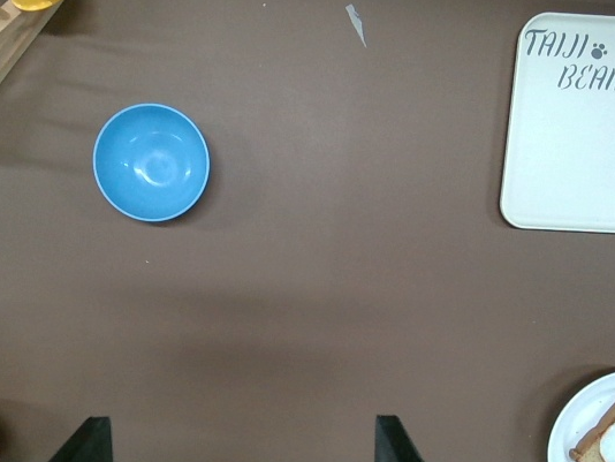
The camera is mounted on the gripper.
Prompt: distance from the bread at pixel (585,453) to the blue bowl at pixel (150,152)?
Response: The bread at pixel (585,453) and the blue bowl at pixel (150,152) sit about 682 mm from each other.

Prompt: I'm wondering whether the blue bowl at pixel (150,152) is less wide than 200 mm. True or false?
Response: True.

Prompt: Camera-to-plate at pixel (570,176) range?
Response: The depth of the plate at pixel (570,176) is 568 mm.

